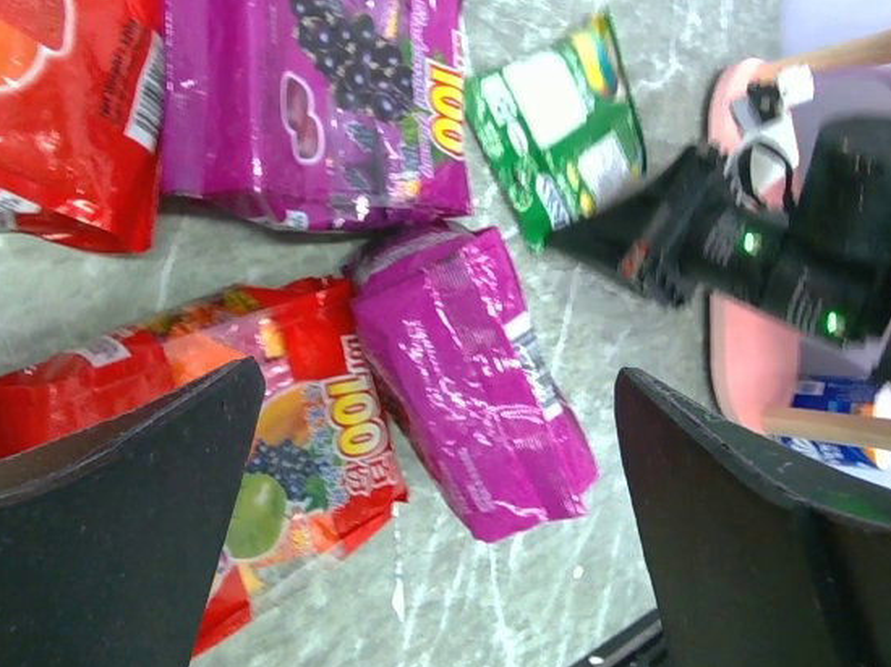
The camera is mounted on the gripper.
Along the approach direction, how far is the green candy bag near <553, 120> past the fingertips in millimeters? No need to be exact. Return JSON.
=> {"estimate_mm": 304}
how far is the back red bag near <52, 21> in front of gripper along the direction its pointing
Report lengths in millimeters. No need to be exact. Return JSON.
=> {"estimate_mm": 130}
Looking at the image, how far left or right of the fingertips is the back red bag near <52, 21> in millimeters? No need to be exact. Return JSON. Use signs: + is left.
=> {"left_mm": 137}
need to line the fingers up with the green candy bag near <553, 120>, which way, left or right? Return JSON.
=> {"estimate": "right"}
